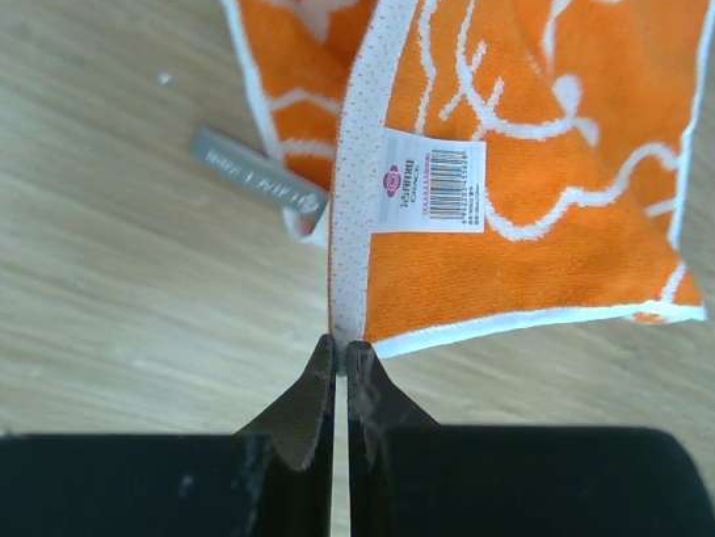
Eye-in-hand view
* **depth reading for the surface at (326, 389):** 0.102 metres
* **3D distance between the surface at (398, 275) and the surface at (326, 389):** 0.073 metres
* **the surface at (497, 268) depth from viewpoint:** 0.191 metres
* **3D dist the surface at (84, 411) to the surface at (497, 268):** 0.182 metres
